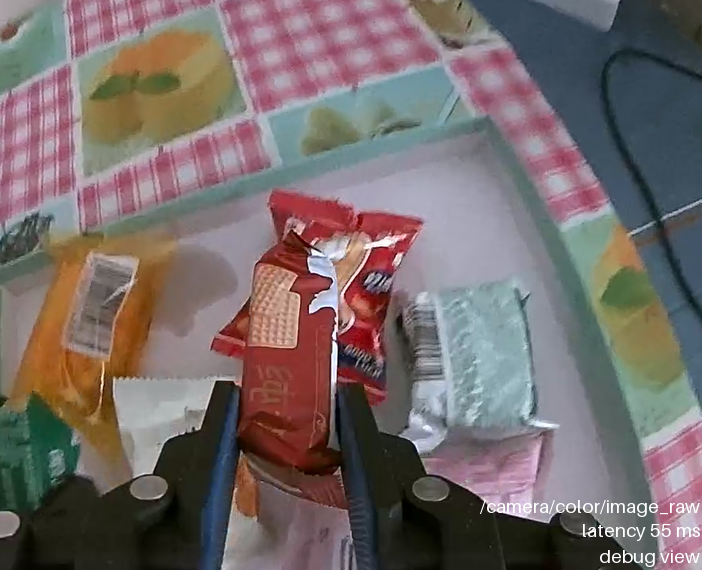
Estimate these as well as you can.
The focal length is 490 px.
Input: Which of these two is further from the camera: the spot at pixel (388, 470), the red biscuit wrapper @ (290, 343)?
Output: The red biscuit wrapper @ (290, 343).
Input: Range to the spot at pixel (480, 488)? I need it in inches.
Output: About 6.5 in.
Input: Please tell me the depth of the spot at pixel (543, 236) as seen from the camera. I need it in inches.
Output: About 8.6 in.
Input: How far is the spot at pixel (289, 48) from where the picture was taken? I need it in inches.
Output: About 11.4 in.
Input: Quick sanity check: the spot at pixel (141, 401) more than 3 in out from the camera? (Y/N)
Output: Y.
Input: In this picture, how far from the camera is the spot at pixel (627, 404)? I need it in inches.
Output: About 7.0 in.
